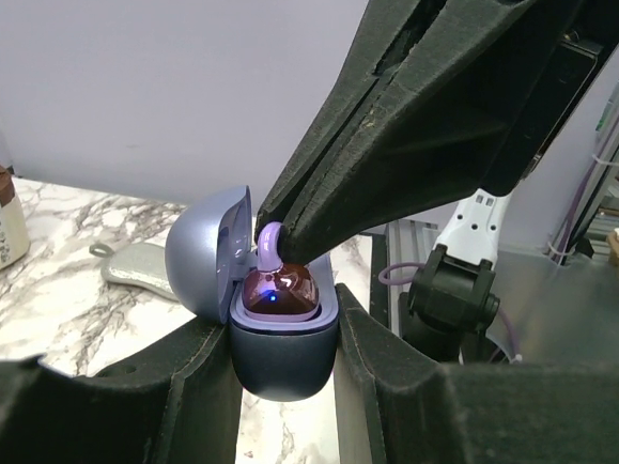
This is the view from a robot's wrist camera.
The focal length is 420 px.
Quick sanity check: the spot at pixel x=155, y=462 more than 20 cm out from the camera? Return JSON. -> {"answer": false}
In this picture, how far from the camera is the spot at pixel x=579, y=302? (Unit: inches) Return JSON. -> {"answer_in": 24.8}
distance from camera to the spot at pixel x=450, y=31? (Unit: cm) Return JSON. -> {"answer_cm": 9.6}
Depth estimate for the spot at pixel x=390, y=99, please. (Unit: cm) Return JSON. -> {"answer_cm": 9.9}
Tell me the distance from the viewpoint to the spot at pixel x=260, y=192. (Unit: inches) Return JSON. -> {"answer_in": 30.6}
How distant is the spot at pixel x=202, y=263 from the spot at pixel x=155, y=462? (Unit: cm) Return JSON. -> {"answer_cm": 4.9}
